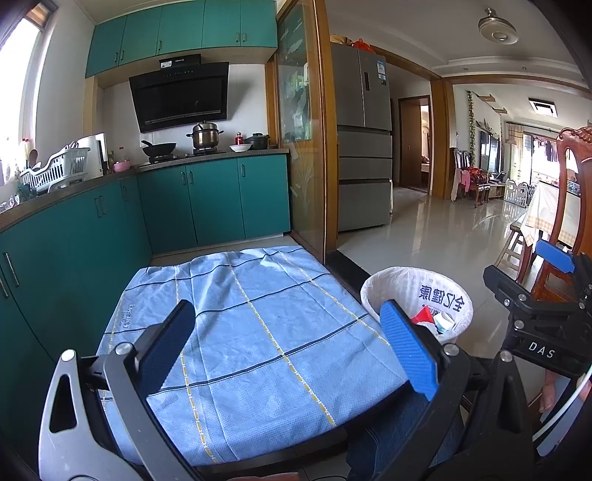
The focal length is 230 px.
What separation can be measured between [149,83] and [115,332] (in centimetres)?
198.3

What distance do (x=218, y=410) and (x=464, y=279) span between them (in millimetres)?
1676

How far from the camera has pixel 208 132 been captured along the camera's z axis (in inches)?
68.21

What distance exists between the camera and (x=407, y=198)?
341.9 cm

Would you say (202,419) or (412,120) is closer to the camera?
(202,419)

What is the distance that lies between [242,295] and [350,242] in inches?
62.49

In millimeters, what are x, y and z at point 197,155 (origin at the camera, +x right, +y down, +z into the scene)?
(-733, -679, 1689)

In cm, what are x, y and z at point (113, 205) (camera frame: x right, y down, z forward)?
(-99.6, -18.4, 102.0)

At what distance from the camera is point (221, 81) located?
1.602 m

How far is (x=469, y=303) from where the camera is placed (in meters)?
0.382

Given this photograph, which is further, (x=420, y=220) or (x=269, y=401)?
(x=420, y=220)

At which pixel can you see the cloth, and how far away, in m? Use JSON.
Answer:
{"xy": [251, 315], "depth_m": 0.417}

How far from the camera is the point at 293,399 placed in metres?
0.245

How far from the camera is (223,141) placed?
6.752 feet

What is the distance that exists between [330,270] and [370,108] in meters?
1.496

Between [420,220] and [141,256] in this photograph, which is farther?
[420,220]

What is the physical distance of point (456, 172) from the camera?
3123 millimetres

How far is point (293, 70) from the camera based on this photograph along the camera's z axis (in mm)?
1441
